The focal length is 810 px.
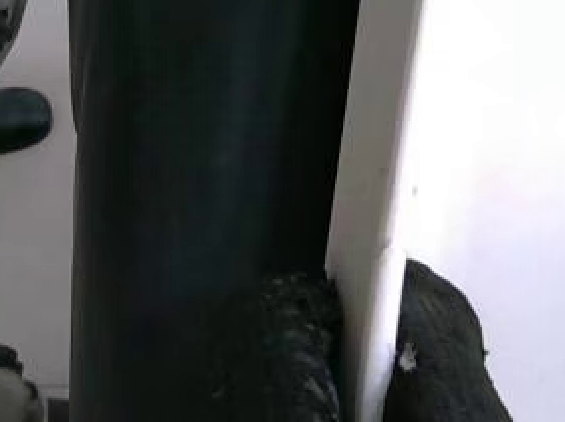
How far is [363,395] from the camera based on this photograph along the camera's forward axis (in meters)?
0.071

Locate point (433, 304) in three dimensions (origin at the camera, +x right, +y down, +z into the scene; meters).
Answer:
(0.014, 0.009, 0.077)

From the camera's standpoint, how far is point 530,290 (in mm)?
162

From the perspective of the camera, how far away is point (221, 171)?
0.124m

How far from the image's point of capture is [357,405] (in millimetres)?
71

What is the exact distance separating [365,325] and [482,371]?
0.44 inches

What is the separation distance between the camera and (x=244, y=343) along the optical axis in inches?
2.73

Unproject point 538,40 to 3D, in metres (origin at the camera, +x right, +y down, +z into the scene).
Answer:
(0.054, -0.036, 0.173)

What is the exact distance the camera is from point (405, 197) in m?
0.078

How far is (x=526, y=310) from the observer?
161 millimetres

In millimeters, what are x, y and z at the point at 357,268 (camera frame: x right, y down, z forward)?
(7, 6, 79)

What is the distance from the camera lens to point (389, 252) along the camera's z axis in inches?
2.99

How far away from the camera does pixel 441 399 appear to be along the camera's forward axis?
6.7 cm
